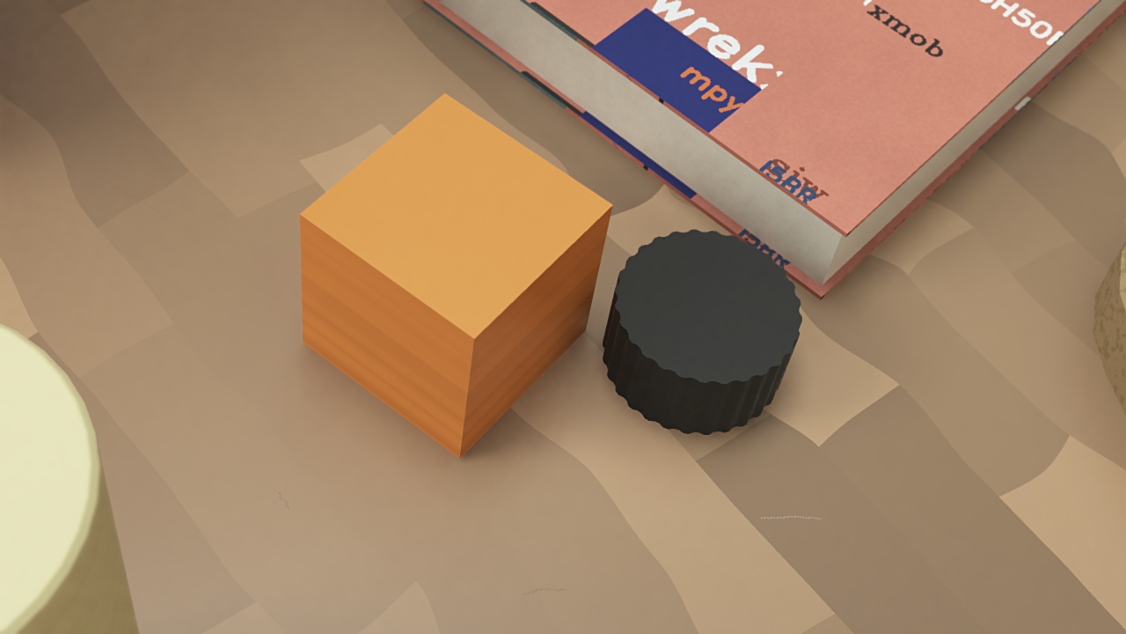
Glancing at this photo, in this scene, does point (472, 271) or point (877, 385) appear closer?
point (472, 271)

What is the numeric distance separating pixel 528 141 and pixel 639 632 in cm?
9.9

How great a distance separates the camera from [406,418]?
10.54 inches

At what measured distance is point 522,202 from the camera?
253 mm

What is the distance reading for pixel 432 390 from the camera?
25.6 cm

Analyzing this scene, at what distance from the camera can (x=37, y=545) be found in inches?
5.93

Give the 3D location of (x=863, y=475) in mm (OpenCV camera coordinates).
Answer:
(49, 26, 272)

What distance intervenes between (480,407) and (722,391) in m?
0.038

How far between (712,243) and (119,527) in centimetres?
10.5

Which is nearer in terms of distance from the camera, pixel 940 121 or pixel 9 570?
pixel 9 570

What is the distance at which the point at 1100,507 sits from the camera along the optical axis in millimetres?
273

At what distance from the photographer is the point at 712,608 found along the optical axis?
0.255m

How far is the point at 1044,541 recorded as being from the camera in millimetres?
268

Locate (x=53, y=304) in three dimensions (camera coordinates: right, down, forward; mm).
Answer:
(-84, -2, 273)

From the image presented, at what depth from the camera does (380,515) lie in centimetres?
25.7

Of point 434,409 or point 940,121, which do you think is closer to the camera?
point 434,409

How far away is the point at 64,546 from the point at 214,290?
13.1 cm
